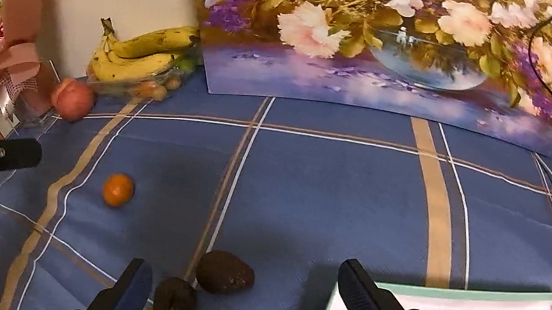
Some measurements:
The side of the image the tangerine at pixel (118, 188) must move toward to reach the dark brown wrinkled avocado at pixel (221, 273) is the right.
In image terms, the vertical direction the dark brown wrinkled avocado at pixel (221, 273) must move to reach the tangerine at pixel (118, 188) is up.
